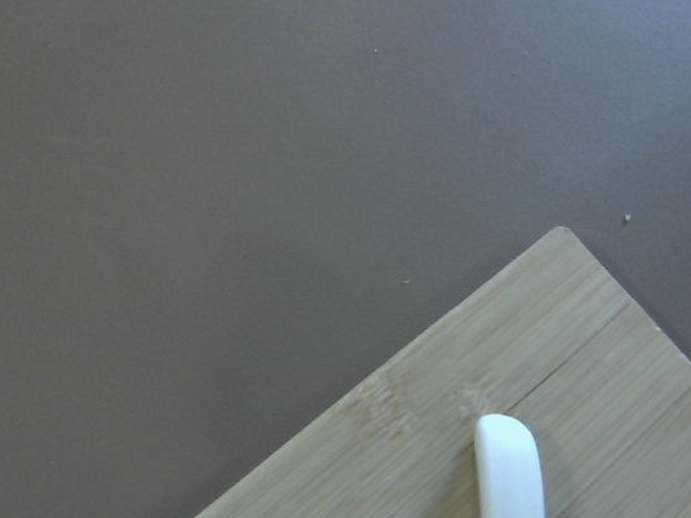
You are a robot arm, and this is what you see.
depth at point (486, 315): 0.187 m
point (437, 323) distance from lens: 0.187 m
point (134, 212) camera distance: 0.208 m
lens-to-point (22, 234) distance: 0.204 m
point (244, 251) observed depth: 0.206 m
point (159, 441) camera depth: 0.186 m
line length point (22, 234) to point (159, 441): 0.084 m
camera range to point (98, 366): 0.192 m
